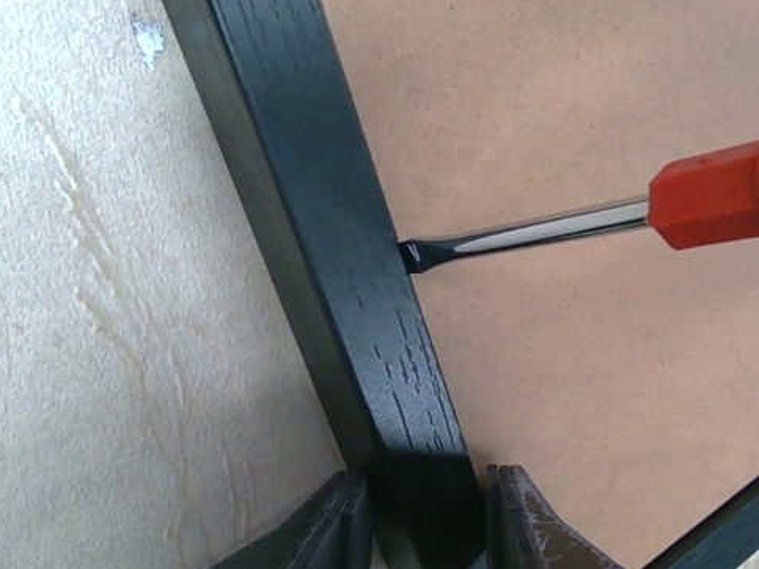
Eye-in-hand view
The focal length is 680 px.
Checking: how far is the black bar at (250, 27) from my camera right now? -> 110 mm.
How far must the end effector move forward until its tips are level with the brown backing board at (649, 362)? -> 38 mm.
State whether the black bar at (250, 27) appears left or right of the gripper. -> Left.
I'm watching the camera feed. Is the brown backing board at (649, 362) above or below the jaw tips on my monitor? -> Above.
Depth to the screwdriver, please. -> 75 mm.
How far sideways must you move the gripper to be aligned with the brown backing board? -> Right by 55 mm.
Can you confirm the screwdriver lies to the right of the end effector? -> Yep.
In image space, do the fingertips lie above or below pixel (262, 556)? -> Above.
